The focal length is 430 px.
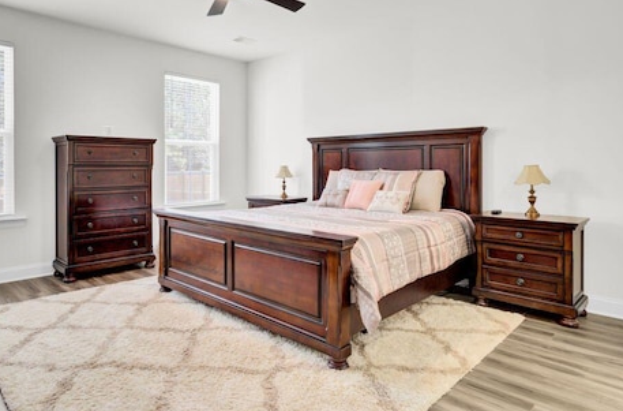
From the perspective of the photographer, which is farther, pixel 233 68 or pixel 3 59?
pixel 233 68

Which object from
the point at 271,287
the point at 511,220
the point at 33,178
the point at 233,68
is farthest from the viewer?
the point at 233,68

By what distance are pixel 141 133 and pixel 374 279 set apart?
12.5 feet

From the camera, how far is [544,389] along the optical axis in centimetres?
248

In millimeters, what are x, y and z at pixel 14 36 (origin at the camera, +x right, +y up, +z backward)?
(-3017, 1714, -4024)

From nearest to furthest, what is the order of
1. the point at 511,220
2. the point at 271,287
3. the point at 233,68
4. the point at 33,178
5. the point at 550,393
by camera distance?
the point at 550,393, the point at 271,287, the point at 511,220, the point at 33,178, the point at 233,68

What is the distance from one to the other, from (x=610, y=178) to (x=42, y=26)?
548 centimetres

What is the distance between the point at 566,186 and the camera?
3.87 metres

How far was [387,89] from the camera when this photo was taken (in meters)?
4.89

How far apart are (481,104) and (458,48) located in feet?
2.00

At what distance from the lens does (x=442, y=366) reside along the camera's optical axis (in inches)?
106

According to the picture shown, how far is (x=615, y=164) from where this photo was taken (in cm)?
365

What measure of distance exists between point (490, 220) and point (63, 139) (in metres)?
4.10

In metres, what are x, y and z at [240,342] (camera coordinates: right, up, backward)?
(-0.48, -0.89, -2.87)

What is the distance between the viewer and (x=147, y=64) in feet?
17.1

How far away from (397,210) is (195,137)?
322cm

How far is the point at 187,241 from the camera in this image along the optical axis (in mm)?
3627

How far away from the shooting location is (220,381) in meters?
2.35

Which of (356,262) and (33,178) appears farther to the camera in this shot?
(33,178)

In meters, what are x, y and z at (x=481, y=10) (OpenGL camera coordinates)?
(1.60, 1.85, -4.19)

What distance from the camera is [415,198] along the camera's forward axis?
432cm

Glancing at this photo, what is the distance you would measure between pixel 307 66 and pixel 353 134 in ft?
4.04

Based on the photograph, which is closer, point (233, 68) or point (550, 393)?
point (550, 393)
